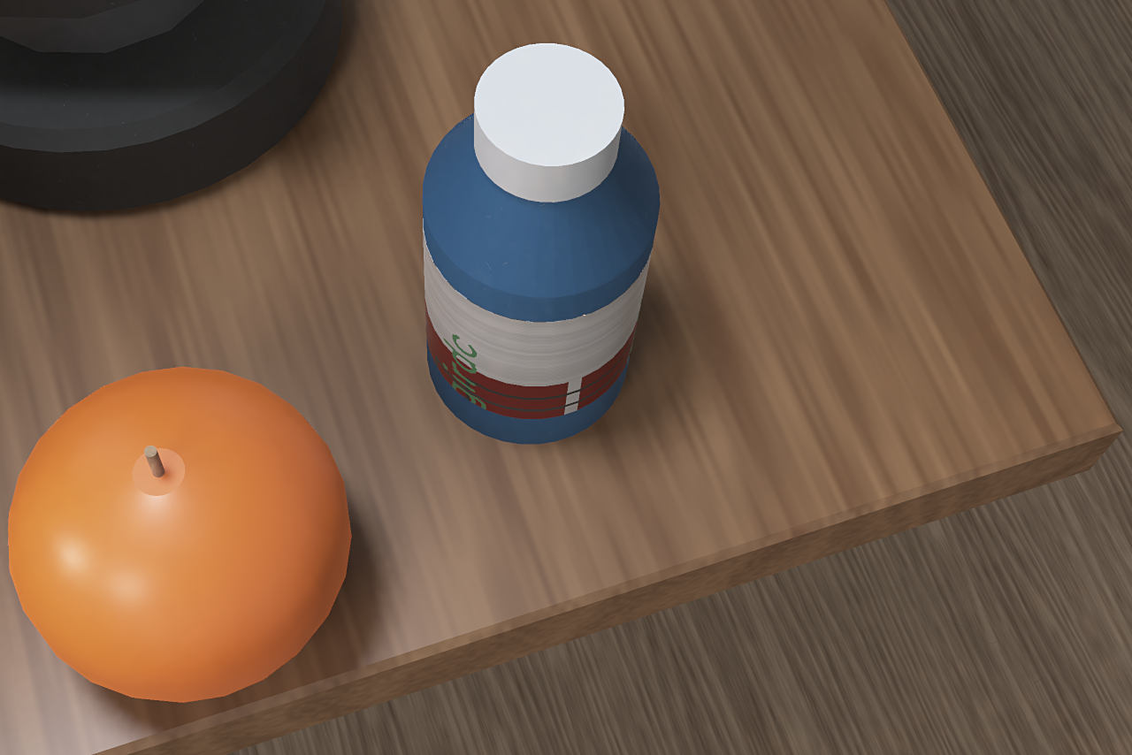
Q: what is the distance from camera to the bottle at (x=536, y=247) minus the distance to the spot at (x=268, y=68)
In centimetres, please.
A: -8.0 cm
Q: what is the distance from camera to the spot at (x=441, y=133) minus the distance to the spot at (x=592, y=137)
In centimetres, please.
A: 12.8 cm
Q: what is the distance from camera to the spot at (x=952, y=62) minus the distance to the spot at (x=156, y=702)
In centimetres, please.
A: 113.9 cm
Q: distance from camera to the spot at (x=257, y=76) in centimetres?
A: 42.1 cm
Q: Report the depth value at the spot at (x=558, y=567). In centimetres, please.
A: 40.1 cm
